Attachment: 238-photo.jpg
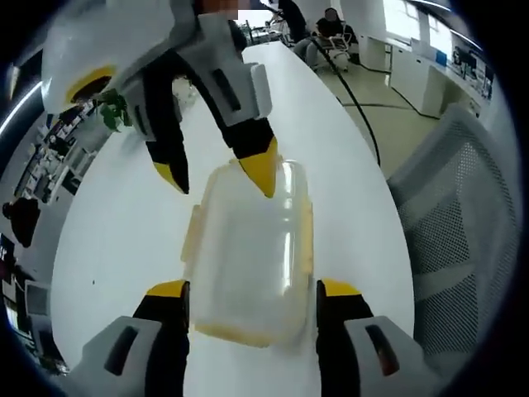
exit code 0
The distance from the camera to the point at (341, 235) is 187 mm.
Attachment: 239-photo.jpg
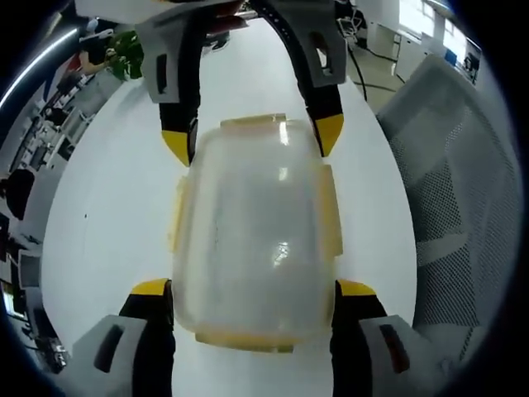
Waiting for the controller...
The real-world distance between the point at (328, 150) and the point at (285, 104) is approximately 170 mm.
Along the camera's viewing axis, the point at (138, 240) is 195 mm out.
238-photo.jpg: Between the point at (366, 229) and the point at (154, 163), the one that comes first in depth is the point at (154, 163).
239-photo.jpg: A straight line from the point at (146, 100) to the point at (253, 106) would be 396 mm long.
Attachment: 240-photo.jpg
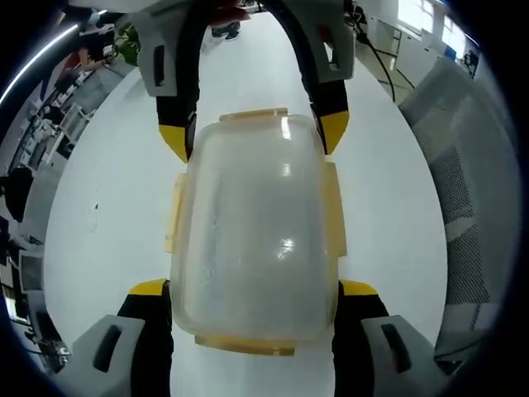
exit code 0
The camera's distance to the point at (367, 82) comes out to 235 mm.
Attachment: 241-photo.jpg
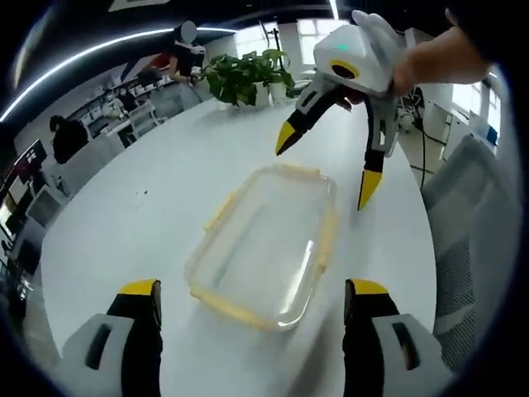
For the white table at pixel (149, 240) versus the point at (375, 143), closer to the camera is the point at (375, 143).
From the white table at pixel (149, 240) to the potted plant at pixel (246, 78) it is 617 mm.
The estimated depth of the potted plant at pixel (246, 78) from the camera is 545 mm.
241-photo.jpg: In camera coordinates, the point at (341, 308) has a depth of 145 mm.
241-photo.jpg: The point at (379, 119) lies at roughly 140 mm from the camera.
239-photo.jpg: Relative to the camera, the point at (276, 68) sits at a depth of 311 mm.
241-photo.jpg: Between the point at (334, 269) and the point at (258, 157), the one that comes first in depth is the point at (334, 269).
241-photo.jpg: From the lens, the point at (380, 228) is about 204 mm away.
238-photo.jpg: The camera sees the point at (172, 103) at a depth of 112 mm.
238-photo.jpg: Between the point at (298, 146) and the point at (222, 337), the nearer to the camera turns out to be the point at (222, 337).
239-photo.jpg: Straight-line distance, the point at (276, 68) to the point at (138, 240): 423 mm.
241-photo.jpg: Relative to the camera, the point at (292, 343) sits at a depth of 127 mm.
